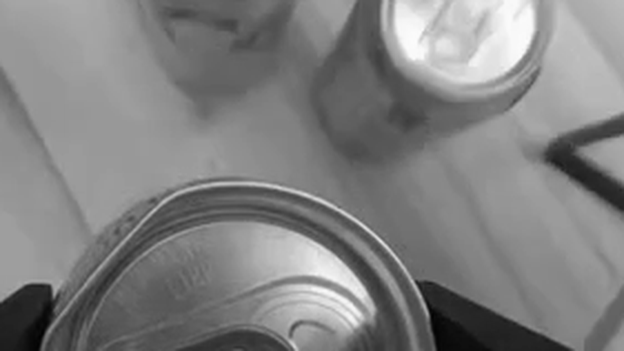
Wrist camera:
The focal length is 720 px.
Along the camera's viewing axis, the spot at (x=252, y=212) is 3.8 inches out.
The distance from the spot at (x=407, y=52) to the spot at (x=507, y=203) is 5.8 inches.
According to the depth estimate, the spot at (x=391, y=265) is 3.9 inches from the camera.
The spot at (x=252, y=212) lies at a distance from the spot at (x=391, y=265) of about 0.8 inches.
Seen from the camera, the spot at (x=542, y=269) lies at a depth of 14.2 inches.
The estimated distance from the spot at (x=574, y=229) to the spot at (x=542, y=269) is 0.9 inches.
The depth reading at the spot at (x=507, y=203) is 14.3 inches.
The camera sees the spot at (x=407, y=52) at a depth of 9.4 inches.
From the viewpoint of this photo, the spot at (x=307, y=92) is 14.1 inches away.
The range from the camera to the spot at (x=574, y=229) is 14.4 inches.
